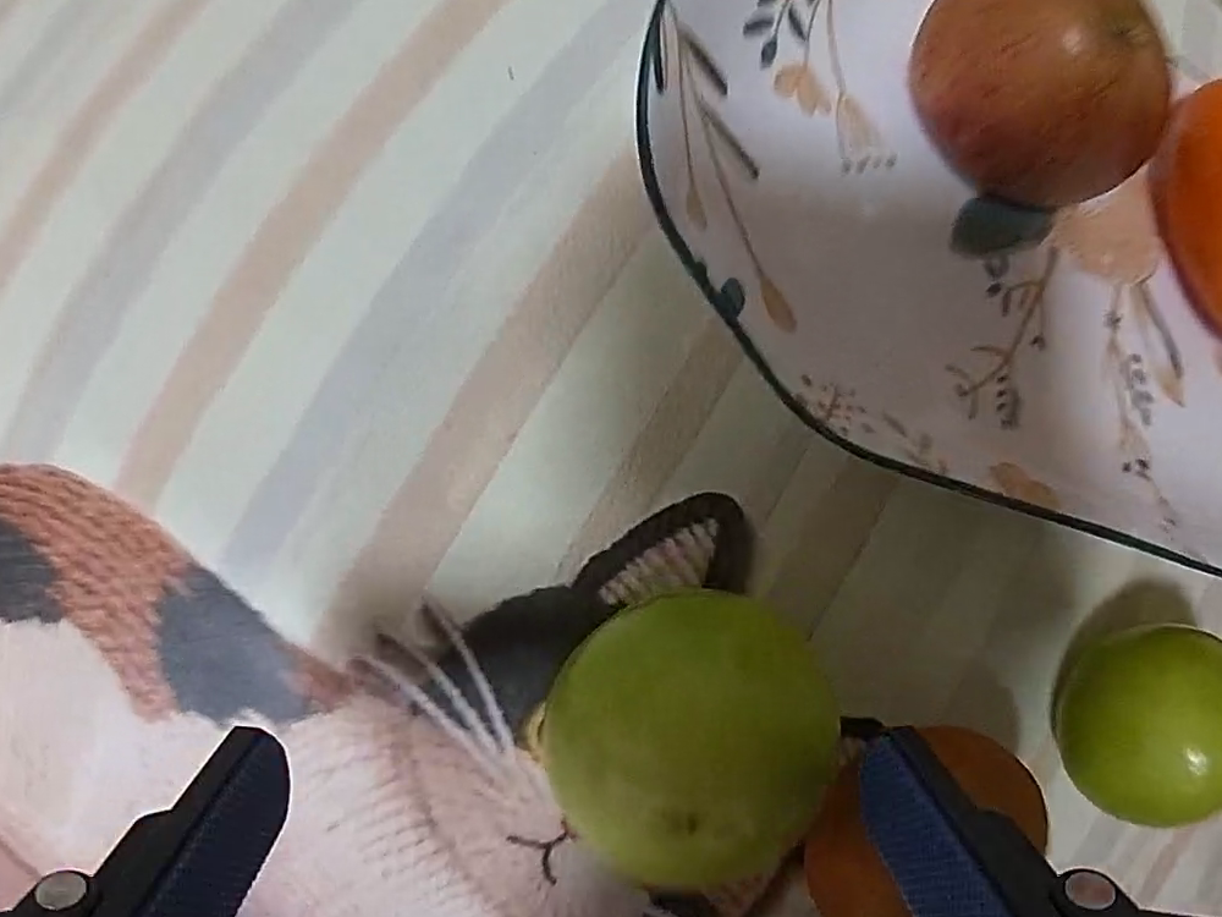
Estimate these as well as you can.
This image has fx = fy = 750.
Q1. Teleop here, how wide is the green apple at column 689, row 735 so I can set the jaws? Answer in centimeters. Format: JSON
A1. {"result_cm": 5.0}

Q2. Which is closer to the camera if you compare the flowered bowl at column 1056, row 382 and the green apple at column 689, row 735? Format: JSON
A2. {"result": "green apple"}

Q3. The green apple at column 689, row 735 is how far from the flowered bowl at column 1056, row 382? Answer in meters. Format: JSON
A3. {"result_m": 0.136}

